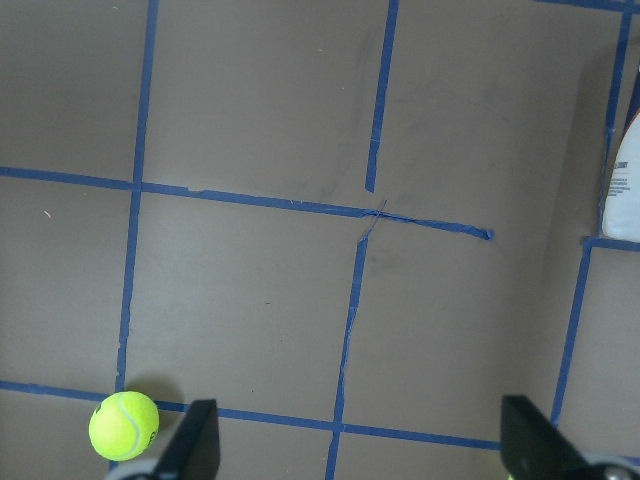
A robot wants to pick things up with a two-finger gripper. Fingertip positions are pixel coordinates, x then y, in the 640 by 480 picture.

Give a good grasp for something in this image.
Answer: [[94, 395], [159, 448]]

